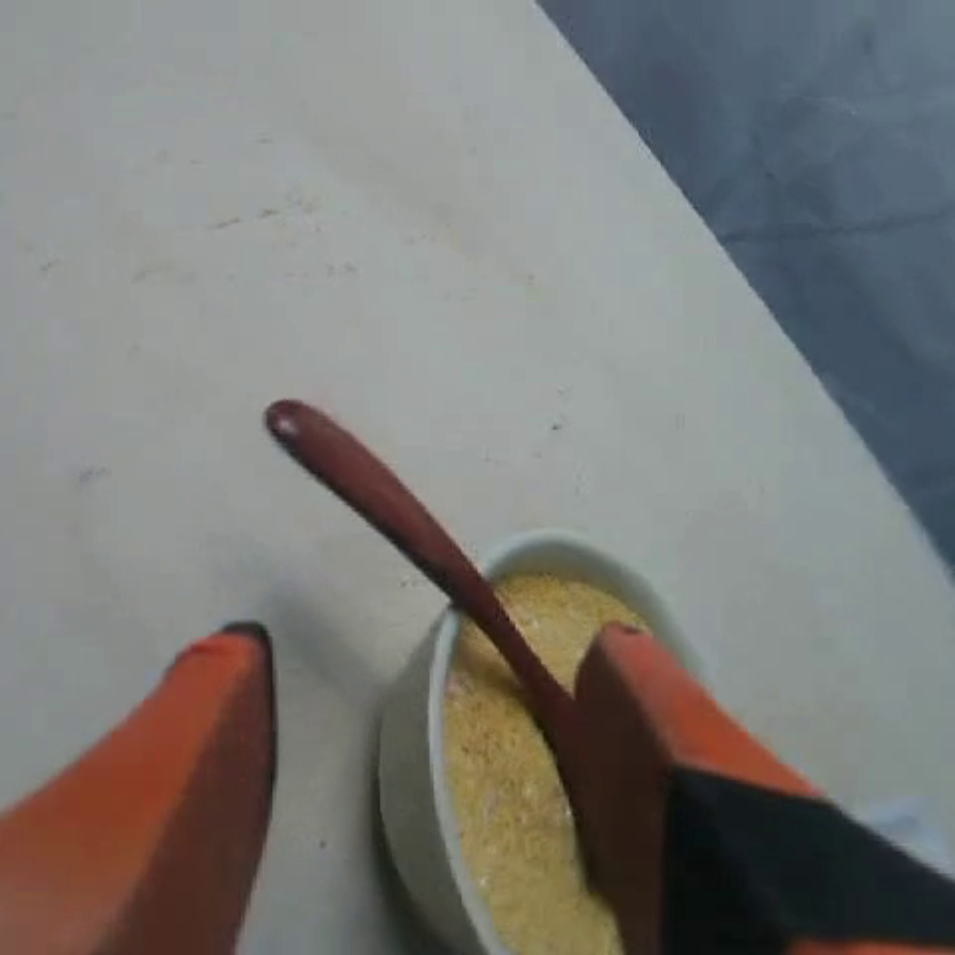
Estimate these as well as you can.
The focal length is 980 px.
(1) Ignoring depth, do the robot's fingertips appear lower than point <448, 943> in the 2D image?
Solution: No
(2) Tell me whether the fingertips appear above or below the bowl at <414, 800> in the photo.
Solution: Above
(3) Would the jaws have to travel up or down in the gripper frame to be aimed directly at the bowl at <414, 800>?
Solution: Down
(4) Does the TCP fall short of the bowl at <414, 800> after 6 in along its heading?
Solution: No
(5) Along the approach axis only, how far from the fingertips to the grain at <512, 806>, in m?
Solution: 0.103 m
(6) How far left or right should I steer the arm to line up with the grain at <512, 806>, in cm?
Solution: 2.0 cm to the right
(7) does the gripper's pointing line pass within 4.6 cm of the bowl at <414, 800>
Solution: No
